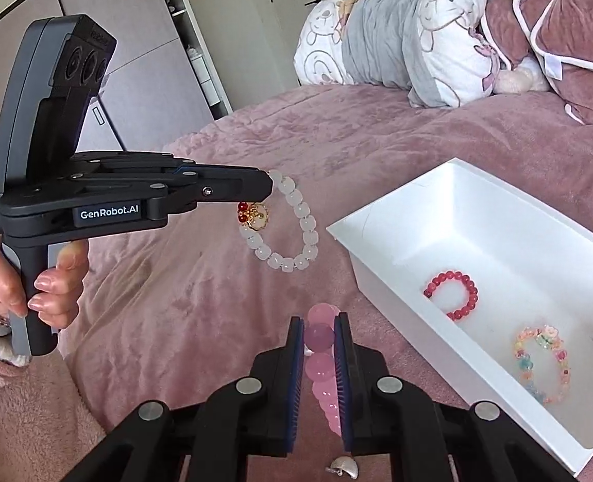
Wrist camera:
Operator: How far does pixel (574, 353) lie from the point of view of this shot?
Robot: 205 mm.
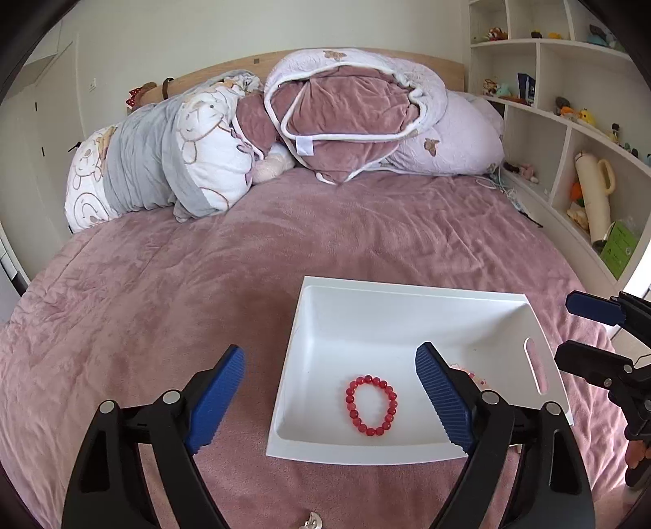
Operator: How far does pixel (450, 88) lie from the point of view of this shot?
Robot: 857 mm.
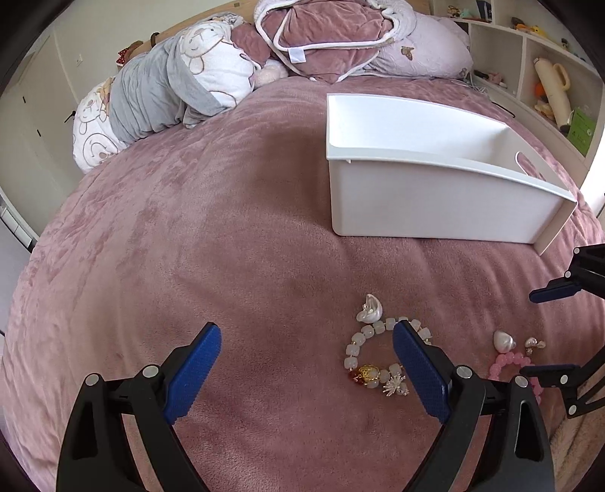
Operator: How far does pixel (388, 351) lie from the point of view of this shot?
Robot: 165 mm.
